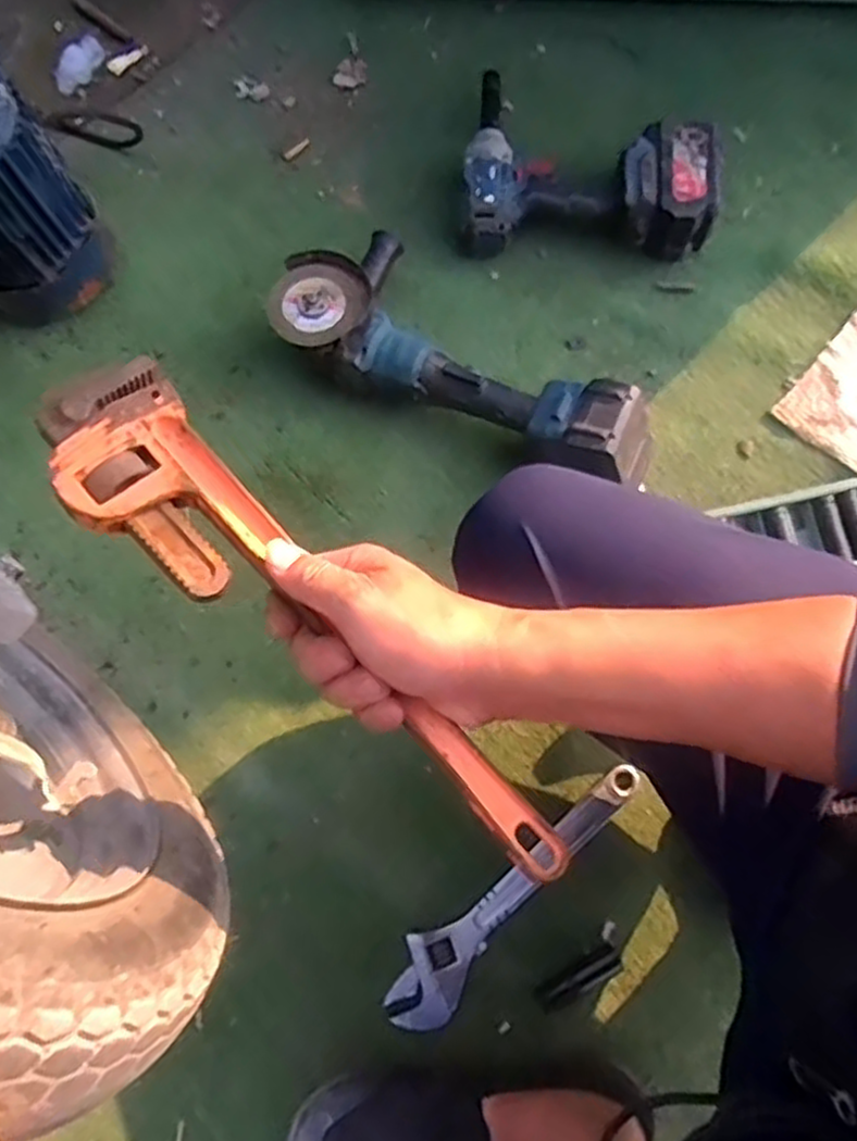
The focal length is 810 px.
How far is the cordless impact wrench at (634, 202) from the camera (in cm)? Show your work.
Opposite edges: (461, 166), (721, 165)
Physical size across the view ≈ 27.2 cm
Apparent size = √((721 - 461)² + (166 - 165)²) = 260 px
Distance from the camera = focal length · physical size / apparent size = 810 · 27.2 / 260 = 84.7 cm
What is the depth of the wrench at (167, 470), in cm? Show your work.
Opposite edges: (98, 371), (538, 885)
Physical size across the view ≈ 35.2 cm
Apparent size = √((538 - 98)² + (885 - 371)²) = 677 px
Distance from the camera = focal length · physical size / apparent size = 810 · 35.2 / 677 = 42.1 cm
